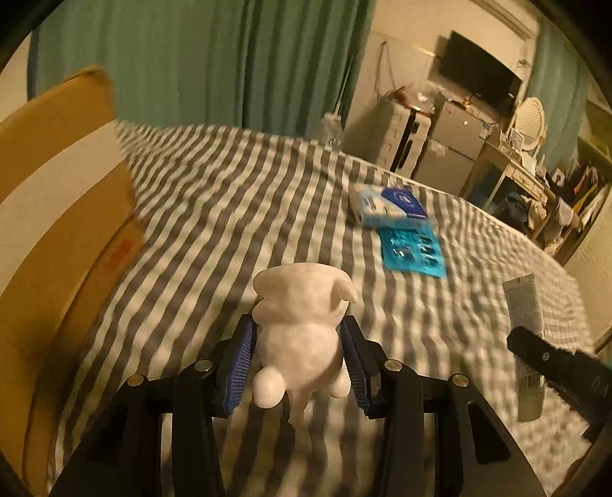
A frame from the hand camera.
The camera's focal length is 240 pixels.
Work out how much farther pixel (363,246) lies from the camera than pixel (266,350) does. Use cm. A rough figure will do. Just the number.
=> 10
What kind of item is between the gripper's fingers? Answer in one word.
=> Figurine
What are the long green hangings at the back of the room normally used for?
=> Covering a window
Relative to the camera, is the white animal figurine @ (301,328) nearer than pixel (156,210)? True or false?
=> True
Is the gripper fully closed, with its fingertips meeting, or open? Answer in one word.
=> Open
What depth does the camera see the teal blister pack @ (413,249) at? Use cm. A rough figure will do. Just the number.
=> 20
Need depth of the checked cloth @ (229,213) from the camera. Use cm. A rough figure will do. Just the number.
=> 20
